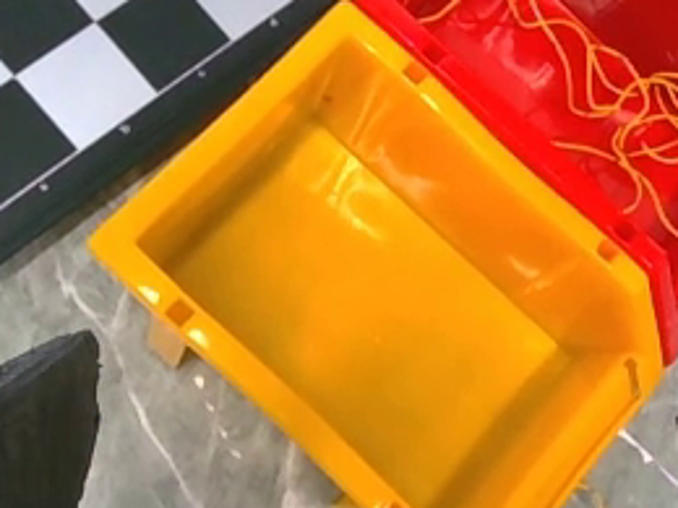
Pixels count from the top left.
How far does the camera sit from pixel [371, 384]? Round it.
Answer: 39 centimetres
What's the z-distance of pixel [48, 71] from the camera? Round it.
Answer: 38 centimetres
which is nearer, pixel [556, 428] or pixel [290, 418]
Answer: Pixel [290, 418]
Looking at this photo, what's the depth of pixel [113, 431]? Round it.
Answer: 37 centimetres
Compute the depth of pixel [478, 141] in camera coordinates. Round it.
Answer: 34 centimetres
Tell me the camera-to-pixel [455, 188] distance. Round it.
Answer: 37 centimetres
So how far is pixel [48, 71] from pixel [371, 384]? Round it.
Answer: 16 centimetres
